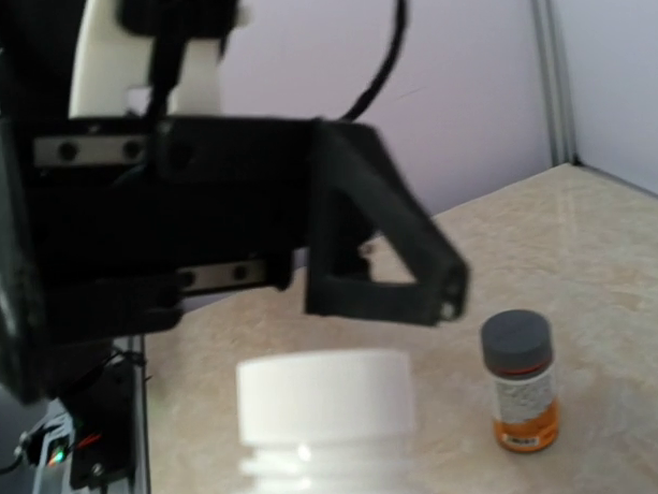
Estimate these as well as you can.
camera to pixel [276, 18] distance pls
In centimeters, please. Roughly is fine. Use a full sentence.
From the viewpoint of this photo, pixel [276, 18] is 68 centimeters away.
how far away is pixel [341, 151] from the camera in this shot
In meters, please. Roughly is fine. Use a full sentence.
The camera is separated from pixel [341, 151] by 0.16 meters.
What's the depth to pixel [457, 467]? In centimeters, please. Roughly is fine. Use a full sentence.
Along the camera's viewing axis, pixel [457, 467] is 41 centimeters out.
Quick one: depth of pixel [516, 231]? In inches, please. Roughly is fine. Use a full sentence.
Pixel [516, 231] lies at roughly 28 inches from the camera.
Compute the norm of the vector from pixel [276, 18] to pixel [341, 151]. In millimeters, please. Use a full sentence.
The vector from pixel [276, 18] to pixel [341, 151] has a length of 588 millimeters.
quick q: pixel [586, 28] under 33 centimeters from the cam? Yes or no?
no
